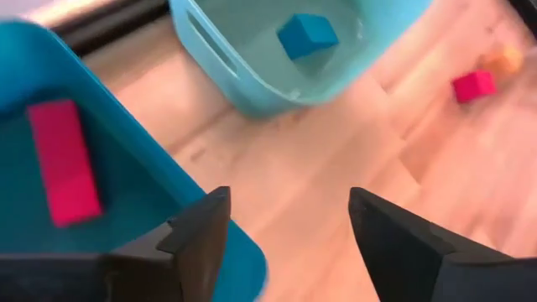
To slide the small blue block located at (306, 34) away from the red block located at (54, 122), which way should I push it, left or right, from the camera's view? right
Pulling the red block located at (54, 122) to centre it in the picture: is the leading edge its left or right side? right
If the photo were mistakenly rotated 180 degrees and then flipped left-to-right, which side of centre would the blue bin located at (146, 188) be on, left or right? left
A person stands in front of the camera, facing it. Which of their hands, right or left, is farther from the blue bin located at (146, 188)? left
